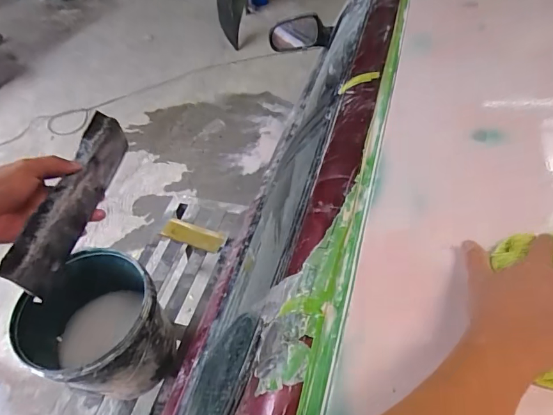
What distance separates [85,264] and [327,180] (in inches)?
29.26

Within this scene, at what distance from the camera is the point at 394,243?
0.475 meters

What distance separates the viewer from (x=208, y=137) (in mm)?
2534

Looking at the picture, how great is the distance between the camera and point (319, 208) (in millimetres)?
529

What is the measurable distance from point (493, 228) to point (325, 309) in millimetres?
211

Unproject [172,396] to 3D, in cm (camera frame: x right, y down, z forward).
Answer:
(-20.5, 37.7, 82.6)

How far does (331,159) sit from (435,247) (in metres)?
0.201

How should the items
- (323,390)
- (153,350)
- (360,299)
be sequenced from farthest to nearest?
(153,350), (360,299), (323,390)

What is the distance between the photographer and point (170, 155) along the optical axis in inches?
98.22

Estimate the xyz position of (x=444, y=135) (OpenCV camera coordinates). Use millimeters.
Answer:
(234, -99, 565)

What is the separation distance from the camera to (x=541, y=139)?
47.2 cm

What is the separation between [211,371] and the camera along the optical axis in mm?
816

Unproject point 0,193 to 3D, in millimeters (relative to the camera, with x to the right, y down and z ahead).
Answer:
(-281, -14, 444)

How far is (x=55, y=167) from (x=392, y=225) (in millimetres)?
388

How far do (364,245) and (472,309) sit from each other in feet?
0.471

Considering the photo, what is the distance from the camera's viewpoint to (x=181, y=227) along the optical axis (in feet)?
4.778

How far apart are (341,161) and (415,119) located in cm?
12.6

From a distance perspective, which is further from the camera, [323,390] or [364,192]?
[364,192]

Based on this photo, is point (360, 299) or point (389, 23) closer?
point (360, 299)

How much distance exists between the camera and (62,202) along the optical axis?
470mm

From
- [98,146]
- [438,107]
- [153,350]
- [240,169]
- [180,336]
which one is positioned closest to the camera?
[98,146]

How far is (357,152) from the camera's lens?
1.874 feet

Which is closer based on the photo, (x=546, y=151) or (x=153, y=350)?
(x=546, y=151)
